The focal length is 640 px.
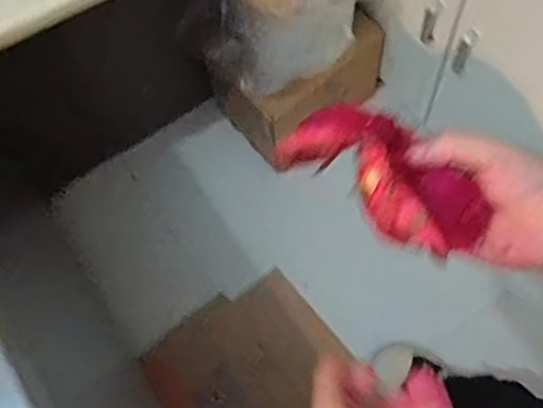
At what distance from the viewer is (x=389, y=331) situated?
1.444 m

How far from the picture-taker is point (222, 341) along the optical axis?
1.313 m

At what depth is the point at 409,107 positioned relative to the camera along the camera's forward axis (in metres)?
1.456

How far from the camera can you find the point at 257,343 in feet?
4.336

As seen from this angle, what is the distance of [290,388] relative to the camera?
4.262 ft

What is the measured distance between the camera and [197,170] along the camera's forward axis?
149.7 cm

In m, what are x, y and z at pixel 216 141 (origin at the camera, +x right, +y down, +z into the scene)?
(-0.127, -0.147, 1.501)

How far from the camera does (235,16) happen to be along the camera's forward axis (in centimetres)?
112.1

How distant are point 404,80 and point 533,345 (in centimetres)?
64.2

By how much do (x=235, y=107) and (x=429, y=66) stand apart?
0.437 metres

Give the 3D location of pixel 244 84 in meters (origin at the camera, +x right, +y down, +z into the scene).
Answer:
(-0.050, -0.229, 1.227)

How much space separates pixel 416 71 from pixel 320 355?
64.8cm

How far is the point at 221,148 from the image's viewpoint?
1503mm

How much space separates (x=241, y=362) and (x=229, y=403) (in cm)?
8.5

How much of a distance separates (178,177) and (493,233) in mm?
1296

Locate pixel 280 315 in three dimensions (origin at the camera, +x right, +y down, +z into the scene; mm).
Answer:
(21, 237, 1346)

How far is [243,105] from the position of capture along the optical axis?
4.634ft

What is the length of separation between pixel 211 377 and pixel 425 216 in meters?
0.993
